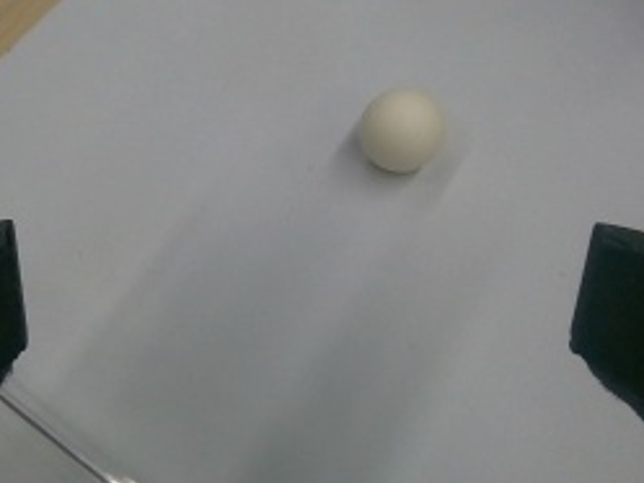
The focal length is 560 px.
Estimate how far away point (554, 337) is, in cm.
23.3
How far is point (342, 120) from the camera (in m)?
0.313
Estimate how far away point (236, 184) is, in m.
0.304
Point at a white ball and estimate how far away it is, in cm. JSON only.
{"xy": [402, 127], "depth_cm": 25.8}
